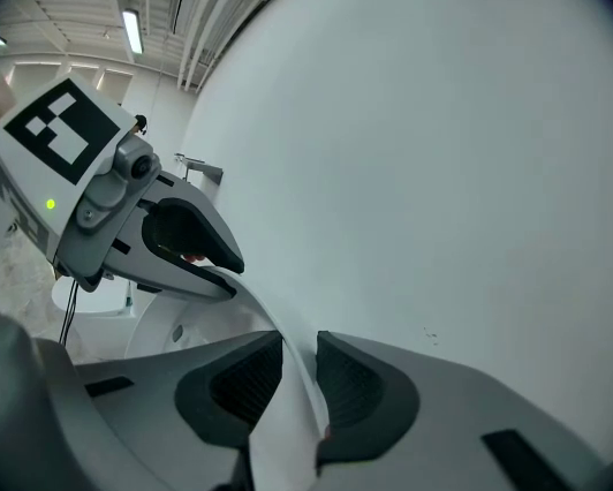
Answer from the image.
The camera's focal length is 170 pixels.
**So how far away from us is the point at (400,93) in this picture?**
0.131 m

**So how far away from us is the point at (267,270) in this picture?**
0.256 m

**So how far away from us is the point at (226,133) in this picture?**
0.503 m

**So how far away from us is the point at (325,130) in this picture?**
0.197 m

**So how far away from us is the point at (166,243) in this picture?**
0.143 m

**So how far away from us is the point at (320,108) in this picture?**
0.207 m

